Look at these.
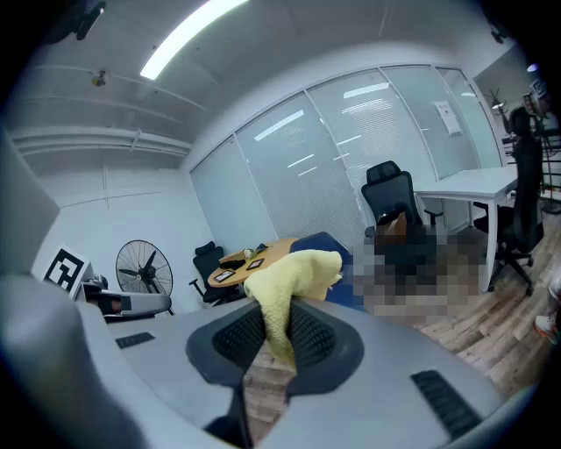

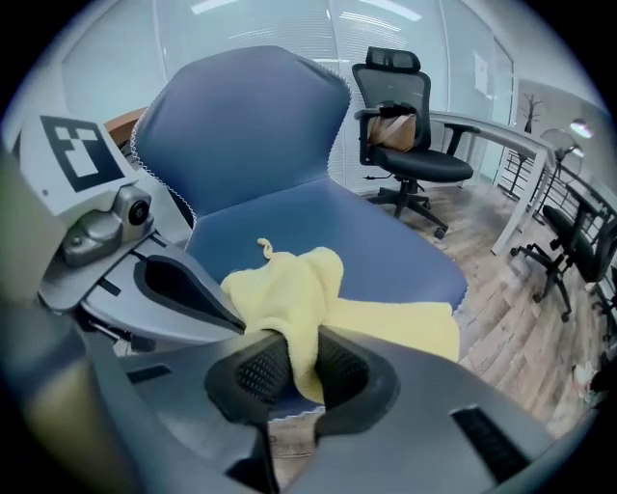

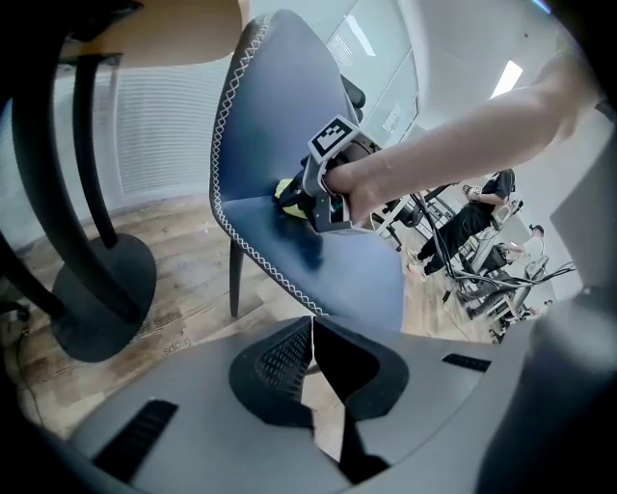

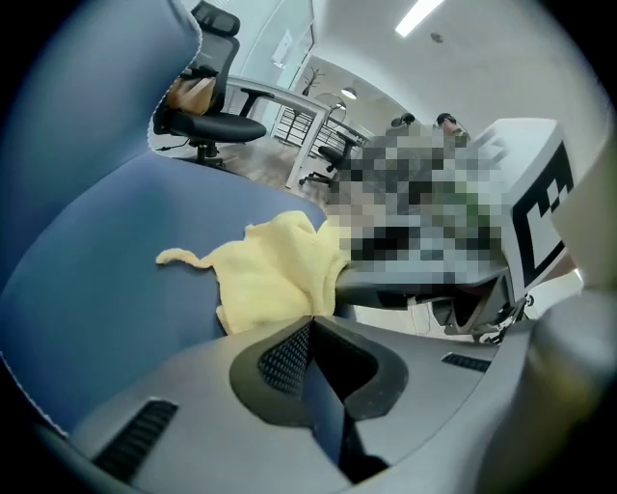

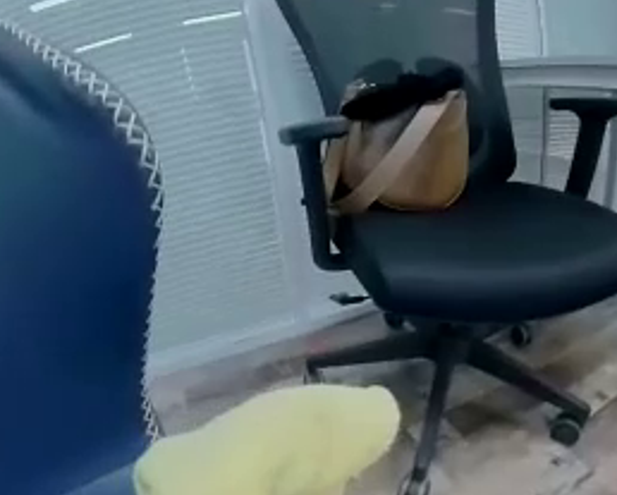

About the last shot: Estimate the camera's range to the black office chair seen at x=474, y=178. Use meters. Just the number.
0.82
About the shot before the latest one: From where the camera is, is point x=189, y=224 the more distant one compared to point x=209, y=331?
Yes.
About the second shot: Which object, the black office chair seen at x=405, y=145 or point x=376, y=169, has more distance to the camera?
point x=376, y=169
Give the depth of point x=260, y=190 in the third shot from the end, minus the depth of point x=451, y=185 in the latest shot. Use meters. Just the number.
-0.45
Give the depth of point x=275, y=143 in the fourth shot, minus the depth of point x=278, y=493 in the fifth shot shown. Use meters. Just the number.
2.18
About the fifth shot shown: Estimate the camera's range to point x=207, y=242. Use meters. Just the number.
0.89
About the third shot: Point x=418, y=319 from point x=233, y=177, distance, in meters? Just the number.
1.45
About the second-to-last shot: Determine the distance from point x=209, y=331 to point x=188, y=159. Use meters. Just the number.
1.11
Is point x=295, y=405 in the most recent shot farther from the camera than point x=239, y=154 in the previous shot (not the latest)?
No.
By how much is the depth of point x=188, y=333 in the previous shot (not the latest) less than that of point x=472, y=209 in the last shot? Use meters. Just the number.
0.61
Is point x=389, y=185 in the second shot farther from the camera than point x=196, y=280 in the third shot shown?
Yes.
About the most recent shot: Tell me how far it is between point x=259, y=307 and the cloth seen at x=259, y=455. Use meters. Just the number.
0.93
